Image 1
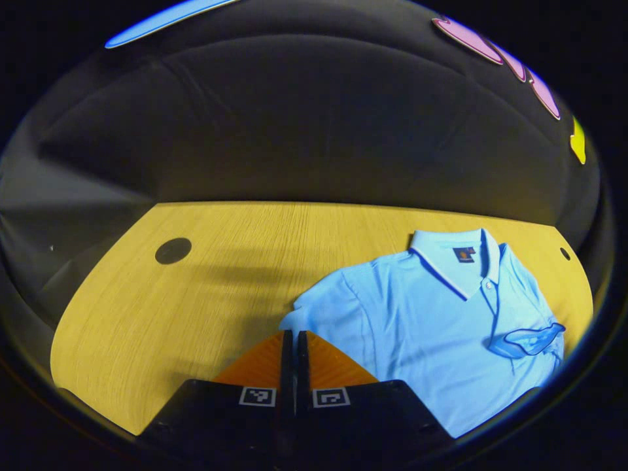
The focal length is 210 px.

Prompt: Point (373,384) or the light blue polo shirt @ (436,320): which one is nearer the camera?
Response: point (373,384)

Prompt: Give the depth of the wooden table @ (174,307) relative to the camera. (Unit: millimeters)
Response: about 158 mm

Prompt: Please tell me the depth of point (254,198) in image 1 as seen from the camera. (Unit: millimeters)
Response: about 306 mm

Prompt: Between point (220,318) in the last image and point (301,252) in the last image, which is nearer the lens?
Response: point (220,318) in the last image

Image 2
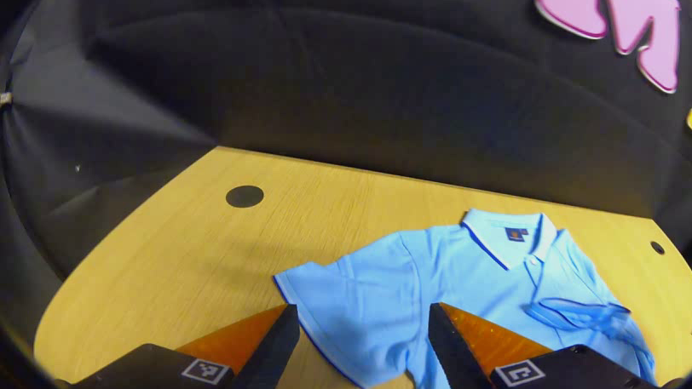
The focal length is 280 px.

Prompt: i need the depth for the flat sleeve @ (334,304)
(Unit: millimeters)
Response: about 227 mm

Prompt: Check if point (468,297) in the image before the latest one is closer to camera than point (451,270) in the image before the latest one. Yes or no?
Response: yes

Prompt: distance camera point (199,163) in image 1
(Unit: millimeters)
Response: about 234 mm

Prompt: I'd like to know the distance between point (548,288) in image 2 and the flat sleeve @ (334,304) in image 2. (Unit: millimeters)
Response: about 246 mm

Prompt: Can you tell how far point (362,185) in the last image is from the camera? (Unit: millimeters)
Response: about 399 mm

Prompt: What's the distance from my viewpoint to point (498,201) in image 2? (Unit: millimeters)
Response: about 399 mm

